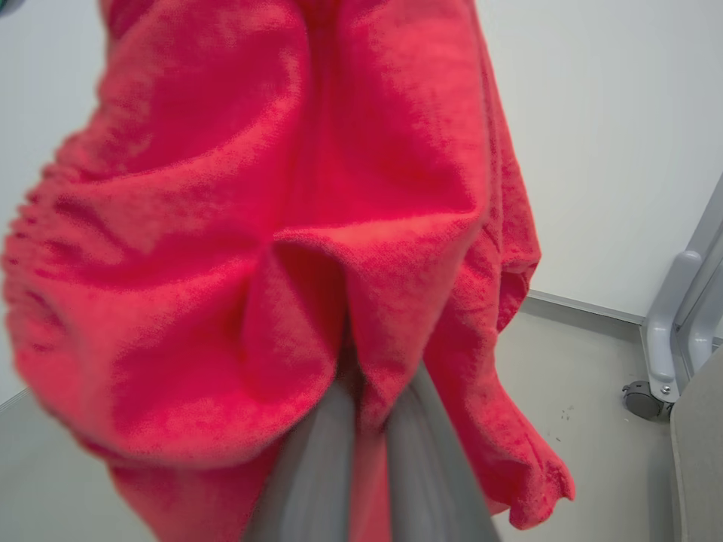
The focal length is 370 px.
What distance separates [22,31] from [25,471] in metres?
0.667

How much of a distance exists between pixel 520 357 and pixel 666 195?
1.253 ft

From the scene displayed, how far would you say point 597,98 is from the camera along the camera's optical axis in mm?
600

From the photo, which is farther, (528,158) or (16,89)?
(528,158)

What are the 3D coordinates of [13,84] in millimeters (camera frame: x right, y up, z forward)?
(-486, 260, 484)

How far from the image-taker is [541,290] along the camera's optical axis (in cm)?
79.7

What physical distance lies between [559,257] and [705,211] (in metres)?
0.236

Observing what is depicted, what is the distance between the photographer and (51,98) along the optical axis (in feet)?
1.726

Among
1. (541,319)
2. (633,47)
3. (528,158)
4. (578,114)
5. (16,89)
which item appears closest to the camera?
(16,89)

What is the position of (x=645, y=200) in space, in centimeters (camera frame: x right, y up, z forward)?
(49.3, 12.2, 63.6)

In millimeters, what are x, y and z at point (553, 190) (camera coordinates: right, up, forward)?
(361, 151, 696)

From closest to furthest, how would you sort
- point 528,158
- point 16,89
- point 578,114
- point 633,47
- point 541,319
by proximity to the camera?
1. point 16,89
2. point 633,47
3. point 578,114
4. point 528,158
5. point 541,319

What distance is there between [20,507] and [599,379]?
38.82 inches

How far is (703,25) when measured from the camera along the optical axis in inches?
19.69

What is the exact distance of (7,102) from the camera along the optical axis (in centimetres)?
48.5

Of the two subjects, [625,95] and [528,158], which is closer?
[625,95]

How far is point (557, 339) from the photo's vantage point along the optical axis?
0.785 m

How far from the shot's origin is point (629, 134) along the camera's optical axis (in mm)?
602

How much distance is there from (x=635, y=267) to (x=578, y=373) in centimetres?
22.6

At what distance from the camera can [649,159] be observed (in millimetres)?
605

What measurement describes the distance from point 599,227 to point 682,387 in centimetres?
29.9

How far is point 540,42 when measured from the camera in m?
0.597

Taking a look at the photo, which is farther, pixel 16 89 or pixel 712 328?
pixel 712 328
